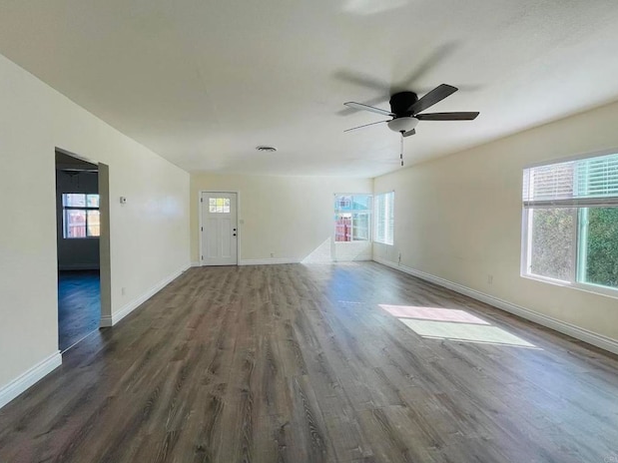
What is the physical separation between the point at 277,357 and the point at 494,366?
1.89 metres

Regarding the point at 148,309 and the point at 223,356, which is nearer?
the point at 223,356

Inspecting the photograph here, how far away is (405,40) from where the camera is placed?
1.85m

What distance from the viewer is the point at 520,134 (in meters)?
3.80

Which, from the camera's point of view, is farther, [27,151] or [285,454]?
[27,151]

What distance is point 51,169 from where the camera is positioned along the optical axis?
2.53 m

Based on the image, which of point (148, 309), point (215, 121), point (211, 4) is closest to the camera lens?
point (211, 4)

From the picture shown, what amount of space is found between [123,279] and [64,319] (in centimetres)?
82

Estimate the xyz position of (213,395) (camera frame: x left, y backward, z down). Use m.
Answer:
(0.69, -2.13, 1.18)

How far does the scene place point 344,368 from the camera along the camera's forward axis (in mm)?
2500

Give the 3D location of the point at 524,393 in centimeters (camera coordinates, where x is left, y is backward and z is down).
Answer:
(-157, -215, 118)

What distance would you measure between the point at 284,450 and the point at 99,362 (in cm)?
198

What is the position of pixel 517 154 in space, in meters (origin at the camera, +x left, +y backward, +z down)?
(-2.73, -3.85, -1.01)

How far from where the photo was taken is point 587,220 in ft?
10.3

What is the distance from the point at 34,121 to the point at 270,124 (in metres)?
2.05

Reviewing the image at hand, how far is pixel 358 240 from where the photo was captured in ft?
27.5

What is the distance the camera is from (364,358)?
2.67 m

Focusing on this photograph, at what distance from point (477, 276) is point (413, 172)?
104 inches

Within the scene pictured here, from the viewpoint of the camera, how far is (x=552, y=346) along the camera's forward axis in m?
2.93

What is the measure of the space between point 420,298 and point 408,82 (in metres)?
3.30

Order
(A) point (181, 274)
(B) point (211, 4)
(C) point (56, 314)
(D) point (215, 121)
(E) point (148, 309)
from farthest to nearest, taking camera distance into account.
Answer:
1. (A) point (181, 274)
2. (E) point (148, 309)
3. (D) point (215, 121)
4. (C) point (56, 314)
5. (B) point (211, 4)

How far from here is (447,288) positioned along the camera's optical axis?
17.1 feet

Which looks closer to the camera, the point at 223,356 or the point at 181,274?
the point at 223,356
